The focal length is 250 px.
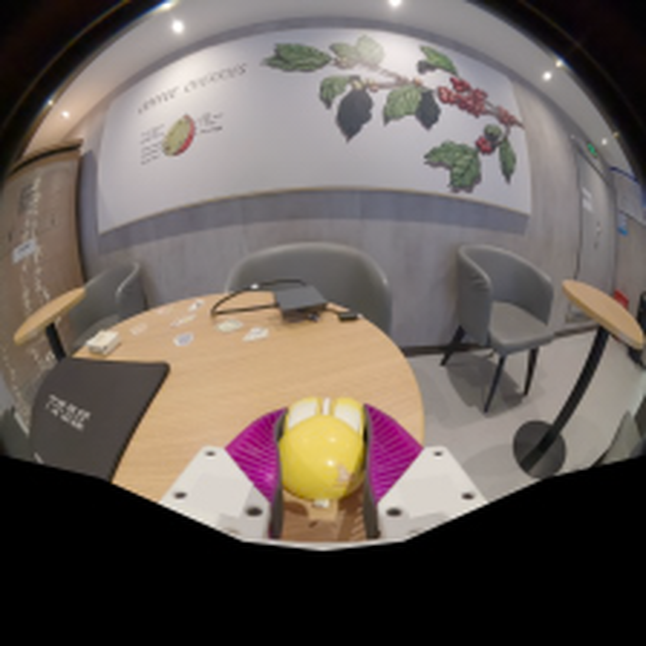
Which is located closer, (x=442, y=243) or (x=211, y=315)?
(x=211, y=315)

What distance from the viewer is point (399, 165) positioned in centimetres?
107.6

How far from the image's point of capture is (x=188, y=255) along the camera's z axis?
130.9 centimetres

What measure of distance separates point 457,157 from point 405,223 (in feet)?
1.749

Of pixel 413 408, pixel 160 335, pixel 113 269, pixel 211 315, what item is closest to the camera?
pixel 413 408

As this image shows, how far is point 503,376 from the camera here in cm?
142.9

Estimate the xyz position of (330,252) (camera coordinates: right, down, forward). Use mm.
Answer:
(30, -315, 1111)

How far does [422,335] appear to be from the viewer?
1634 millimetres

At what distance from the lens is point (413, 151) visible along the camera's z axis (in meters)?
1.027

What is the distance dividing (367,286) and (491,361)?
132.9cm

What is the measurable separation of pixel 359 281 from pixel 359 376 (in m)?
0.833

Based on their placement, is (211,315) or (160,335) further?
(211,315)

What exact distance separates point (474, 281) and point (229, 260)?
130.8 centimetres

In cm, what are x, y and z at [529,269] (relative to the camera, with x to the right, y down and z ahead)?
(124.7, -31.8, 111.4)

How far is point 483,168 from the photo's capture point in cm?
103.5

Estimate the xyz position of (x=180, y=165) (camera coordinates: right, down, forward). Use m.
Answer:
(-0.790, -0.862, 1.014)

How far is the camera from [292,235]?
129.0cm

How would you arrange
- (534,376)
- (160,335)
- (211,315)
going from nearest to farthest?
(160,335), (211,315), (534,376)

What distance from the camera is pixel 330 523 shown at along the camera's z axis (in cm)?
12.1

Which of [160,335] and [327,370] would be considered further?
[160,335]

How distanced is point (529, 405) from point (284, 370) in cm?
168.8

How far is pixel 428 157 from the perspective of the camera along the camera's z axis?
1.039m

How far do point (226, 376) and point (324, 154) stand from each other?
1.195m
